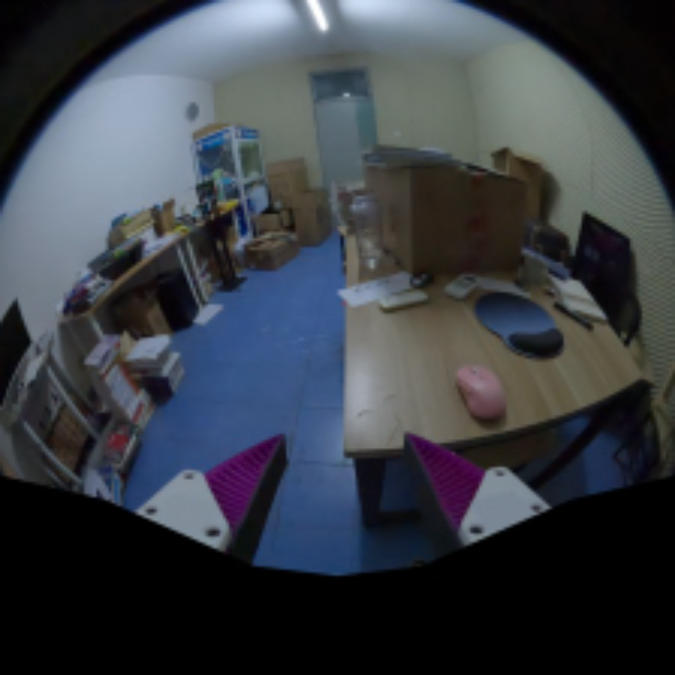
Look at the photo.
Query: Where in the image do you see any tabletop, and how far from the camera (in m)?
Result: [423, 339], 0.497 m
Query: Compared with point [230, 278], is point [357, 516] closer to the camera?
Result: yes
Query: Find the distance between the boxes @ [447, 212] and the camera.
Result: About 0.593 m from the camera.
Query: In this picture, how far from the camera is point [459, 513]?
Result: I'd estimate 0.075 m.
